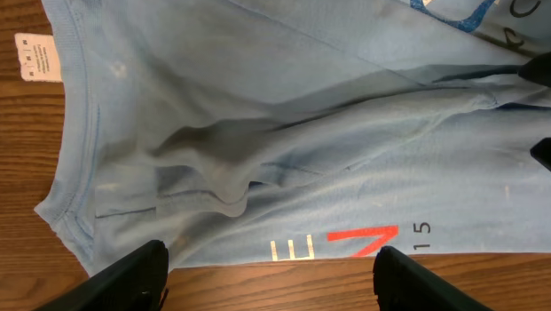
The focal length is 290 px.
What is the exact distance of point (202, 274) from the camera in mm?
243

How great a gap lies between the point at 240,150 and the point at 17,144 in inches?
5.85

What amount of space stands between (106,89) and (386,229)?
0.733 ft

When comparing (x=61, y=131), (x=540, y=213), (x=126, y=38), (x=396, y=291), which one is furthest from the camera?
(x=540, y=213)

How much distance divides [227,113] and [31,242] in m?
0.188

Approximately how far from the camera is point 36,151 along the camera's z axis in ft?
0.626

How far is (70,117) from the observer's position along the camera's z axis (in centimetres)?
18.3

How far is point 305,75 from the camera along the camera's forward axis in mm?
174

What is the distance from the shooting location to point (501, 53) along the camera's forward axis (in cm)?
17.8

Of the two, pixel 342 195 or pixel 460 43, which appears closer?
pixel 460 43

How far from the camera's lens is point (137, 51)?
16.8cm

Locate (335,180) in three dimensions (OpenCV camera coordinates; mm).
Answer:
(42, 18, 204)

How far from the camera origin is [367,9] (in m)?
0.163

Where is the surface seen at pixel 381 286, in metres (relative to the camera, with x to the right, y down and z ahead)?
(0.034, 0.042, 0.091)

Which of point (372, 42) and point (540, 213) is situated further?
point (540, 213)

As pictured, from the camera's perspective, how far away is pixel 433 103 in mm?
183

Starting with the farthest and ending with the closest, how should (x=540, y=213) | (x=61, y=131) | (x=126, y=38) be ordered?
(x=540, y=213), (x=61, y=131), (x=126, y=38)

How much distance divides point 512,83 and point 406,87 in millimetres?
68

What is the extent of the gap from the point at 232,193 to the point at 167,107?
0.069m

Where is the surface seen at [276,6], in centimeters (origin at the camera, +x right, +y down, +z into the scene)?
(0.0, -8.2, 15.8)

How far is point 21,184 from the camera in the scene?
200 millimetres

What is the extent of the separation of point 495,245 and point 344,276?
0.426 ft

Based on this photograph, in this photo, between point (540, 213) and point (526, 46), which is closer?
point (526, 46)
